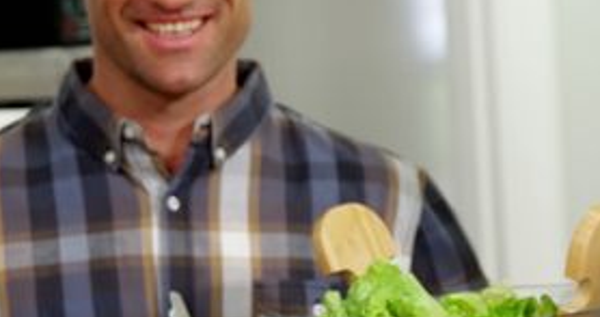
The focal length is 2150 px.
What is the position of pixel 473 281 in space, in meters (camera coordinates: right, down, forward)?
(0.20, 0.14, 2.42)

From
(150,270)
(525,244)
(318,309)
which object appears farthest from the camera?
(525,244)

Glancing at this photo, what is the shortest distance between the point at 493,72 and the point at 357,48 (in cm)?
43

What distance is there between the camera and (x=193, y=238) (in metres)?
2.35

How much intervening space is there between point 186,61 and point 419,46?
2.96 feet

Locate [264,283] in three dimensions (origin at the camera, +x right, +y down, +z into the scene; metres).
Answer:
(-0.04, 0.13, 2.29)

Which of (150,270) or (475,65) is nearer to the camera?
(150,270)

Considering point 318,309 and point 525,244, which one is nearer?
point 318,309

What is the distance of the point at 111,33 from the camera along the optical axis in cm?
240

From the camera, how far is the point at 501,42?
2.95m

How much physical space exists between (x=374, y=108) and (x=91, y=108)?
98cm

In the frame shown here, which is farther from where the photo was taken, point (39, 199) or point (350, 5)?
point (350, 5)

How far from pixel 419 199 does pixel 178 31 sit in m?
0.33

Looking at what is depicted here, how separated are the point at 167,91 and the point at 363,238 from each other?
0.58 meters

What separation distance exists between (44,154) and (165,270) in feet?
0.65

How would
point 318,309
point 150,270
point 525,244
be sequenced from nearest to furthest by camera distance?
point 318,309 → point 150,270 → point 525,244

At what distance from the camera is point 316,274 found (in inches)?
91.6

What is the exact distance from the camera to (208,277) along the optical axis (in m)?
2.35

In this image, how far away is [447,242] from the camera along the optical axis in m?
2.42

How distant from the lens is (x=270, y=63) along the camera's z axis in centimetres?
344

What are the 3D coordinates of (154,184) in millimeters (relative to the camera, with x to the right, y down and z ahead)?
(-160, 28, 2373)

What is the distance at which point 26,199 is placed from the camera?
238 cm

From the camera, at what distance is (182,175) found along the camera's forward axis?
2364 millimetres
